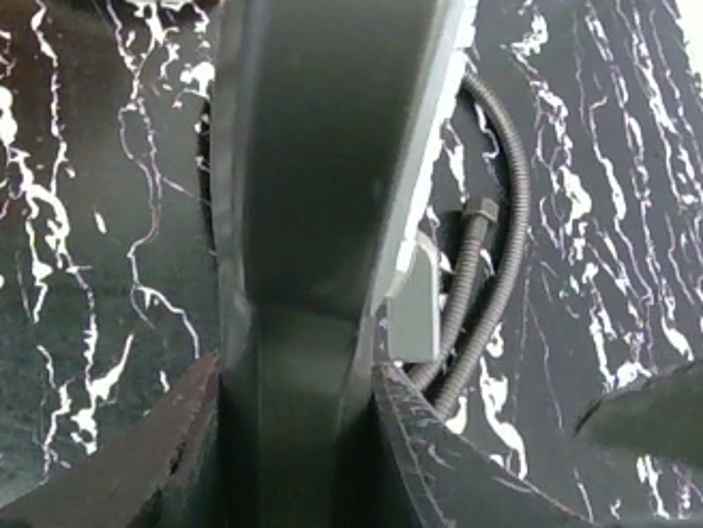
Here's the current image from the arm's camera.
**Compute the depth of point [161, 138] in camera coordinates. Give it in centimetres.**
Point [161, 138] has a depth from the camera of 43.4 cm.

**distance point [161, 138] and point [271, 426]
Give it in centimetres.**
Point [161, 138] and point [271, 426] sit about 35.4 cm from each other.

**Estimate the camera's range to point [271, 426]. Give it in centimetres.**
Relative to the camera, point [271, 426] sits at a depth of 10.2 cm.

**What distance separates point [564, 447] from the camera in centimetres?**
Measured from the camera, point [564, 447] is 54.3 cm away.

